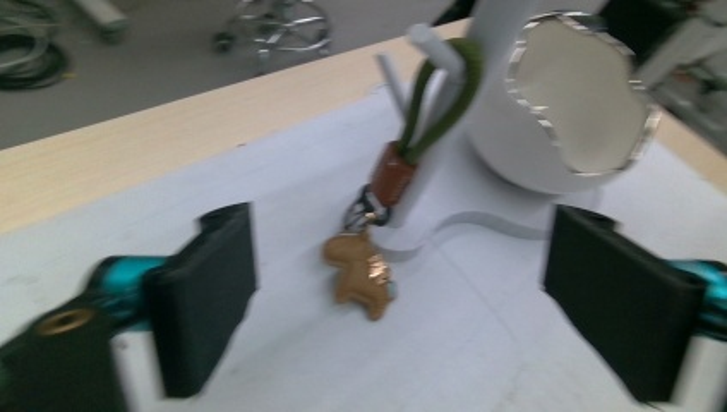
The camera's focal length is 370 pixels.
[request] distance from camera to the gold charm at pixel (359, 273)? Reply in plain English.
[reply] The gold charm at pixel (359, 273) sits about 22.8 centimetres away.
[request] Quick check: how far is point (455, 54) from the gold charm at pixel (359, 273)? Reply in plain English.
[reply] Around 13.8 centimetres, point to point.
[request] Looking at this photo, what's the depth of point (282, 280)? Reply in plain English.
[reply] The depth is 22.8 centimetres.
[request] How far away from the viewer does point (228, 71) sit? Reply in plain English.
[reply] The depth is 122.2 centimetres.
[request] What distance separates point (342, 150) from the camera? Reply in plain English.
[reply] It's roughly 29.7 centimetres from the lens.
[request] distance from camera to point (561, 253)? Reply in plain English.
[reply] Maybe 9.1 centimetres.
